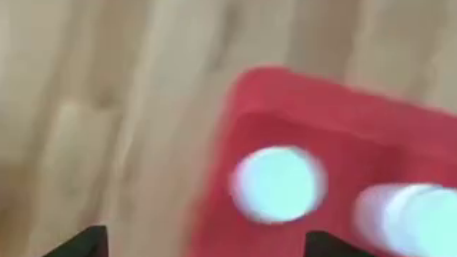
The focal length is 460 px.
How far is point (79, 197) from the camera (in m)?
0.300
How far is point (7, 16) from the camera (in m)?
0.305
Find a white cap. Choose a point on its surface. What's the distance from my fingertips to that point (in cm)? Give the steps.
Where the fingertips would meet: at (214, 254), depth ≈ 11.0 cm
White cap: at (277, 179), depth ≈ 22.4 cm
Forward = object depth - fingertip depth = 22.4 - 11.0 = 11.4 cm
Right of the fingertips ≈ 4.1 cm
Down from the fingertips ≈ -1.7 cm
Straight-line distance = √(forward² + right² + down²) = √(11.4² + 4.1² + (-1.7)²) = 12.2 cm
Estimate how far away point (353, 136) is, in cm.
29.3
